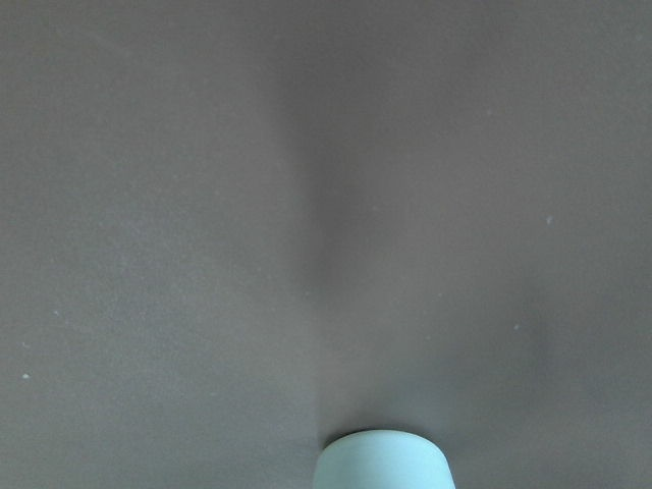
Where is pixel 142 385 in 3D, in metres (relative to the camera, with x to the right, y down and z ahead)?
(-0.072, 0.054, 0.185)

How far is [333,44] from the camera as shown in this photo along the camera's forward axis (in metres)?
0.10

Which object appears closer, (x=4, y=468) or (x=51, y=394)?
(x=51, y=394)

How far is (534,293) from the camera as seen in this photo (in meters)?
0.15

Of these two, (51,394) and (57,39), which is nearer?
(57,39)

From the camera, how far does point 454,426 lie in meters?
0.20

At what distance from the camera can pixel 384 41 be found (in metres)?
0.10

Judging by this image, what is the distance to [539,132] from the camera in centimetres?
11.5

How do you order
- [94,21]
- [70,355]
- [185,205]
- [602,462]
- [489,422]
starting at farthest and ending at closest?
[602,462]
[489,422]
[70,355]
[185,205]
[94,21]

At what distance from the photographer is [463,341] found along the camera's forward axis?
165mm

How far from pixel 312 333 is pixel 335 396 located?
0.04 metres

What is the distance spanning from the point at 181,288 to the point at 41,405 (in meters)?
0.10

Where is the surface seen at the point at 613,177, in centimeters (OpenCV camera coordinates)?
(7.4, -1.8, 12.2)

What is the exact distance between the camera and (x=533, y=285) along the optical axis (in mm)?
147

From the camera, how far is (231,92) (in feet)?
0.36

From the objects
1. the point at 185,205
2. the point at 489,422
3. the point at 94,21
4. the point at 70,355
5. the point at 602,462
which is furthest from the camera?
the point at 602,462

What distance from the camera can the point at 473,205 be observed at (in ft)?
0.42

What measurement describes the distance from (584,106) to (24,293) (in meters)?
0.17

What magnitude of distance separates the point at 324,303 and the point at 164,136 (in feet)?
0.23

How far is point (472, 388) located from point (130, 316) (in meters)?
0.13

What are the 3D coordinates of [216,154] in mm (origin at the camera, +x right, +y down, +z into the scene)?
(-28, -24, 120)

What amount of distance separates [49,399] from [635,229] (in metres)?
0.22

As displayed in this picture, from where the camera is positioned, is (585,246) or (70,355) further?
(70,355)
